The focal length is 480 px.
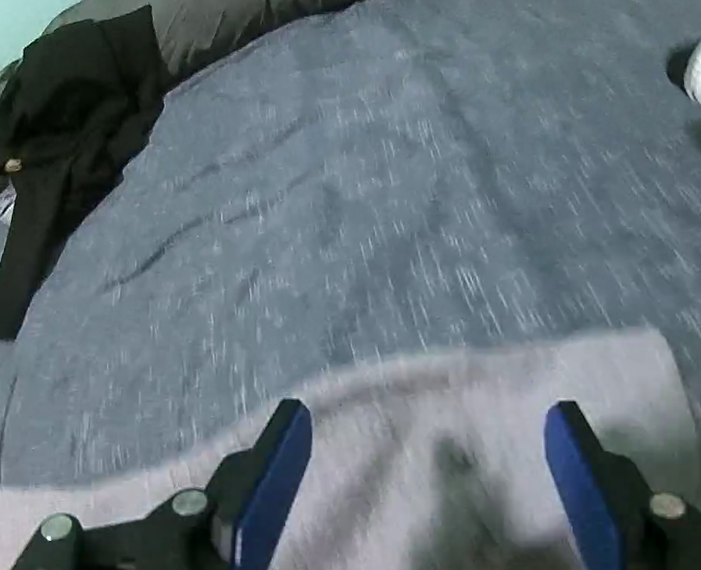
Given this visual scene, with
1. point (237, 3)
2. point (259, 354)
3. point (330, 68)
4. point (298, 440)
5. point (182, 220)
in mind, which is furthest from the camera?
point (237, 3)

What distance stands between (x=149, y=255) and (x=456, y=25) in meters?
0.368

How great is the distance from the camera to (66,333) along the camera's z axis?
0.367m

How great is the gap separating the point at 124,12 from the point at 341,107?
1.445 ft

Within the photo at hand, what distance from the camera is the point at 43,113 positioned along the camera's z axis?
1.769ft

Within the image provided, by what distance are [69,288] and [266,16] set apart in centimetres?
41.1

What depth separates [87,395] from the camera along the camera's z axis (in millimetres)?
312

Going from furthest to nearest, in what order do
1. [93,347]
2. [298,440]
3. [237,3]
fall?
[237,3] → [93,347] → [298,440]

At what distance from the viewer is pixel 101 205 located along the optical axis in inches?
18.91

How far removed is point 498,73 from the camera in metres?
0.357

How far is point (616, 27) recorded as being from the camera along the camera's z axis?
0.337 m

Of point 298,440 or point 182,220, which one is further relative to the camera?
point 182,220

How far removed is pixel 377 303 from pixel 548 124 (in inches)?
6.80

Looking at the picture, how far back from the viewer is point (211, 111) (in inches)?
19.89

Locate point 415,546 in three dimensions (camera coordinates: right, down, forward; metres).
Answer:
(0.022, 0.100, 0.164)

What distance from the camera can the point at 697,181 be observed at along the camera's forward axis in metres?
0.220

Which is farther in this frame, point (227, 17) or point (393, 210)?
point (227, 17)

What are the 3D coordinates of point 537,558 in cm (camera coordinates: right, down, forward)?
(6.3, 9.9, 14.2)

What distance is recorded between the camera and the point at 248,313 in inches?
11.64

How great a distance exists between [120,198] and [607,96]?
0.467 metres

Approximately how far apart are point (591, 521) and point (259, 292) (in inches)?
10.05

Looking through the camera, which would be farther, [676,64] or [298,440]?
[676,64]

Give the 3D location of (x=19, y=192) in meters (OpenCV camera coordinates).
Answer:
(-0.461, -0.123, 0.537)
